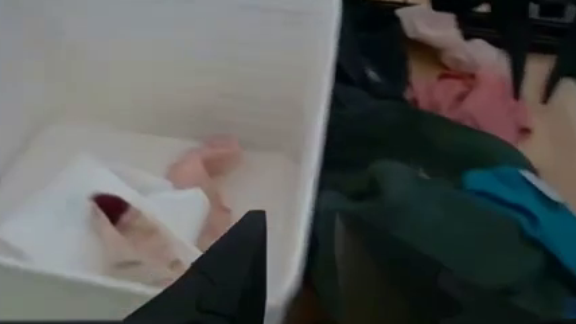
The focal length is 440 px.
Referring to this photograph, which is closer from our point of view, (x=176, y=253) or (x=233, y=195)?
(x=176, y=253)

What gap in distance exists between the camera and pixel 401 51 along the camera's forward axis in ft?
2.116

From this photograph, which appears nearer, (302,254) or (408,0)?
(302,254)

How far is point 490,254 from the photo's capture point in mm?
281

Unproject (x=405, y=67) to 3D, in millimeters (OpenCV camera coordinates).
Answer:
(170, -136, 639)

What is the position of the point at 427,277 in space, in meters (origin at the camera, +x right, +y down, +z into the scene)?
(0.023, 0.019, 0.072)

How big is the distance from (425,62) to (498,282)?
47.6cm

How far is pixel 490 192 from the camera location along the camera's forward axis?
33.5 centimetres

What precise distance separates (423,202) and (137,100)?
35.0 cm

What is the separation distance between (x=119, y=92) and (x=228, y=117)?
13.0 cm

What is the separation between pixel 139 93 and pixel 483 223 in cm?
37.5

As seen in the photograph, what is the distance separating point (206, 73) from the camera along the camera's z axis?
453 mm

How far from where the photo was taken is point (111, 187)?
413 mm

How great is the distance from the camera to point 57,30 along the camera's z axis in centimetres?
44.2

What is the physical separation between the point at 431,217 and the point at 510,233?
6.9 centimetres

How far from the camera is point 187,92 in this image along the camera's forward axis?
1.556 ft

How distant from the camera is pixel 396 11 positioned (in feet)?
2.311

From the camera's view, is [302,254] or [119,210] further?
[119,210]

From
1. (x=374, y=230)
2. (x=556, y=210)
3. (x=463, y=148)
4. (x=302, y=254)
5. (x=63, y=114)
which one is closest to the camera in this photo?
(x=374, y=230)

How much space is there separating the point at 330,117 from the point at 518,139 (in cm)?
28.8

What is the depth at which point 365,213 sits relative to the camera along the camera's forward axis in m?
0.260

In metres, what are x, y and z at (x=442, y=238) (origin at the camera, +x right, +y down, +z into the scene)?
(0.092, 0.046, 0.267)

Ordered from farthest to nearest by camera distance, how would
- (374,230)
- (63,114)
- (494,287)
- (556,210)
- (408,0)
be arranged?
(408,0)
(63,114)
(556,210)
(494,287)
(374,230)
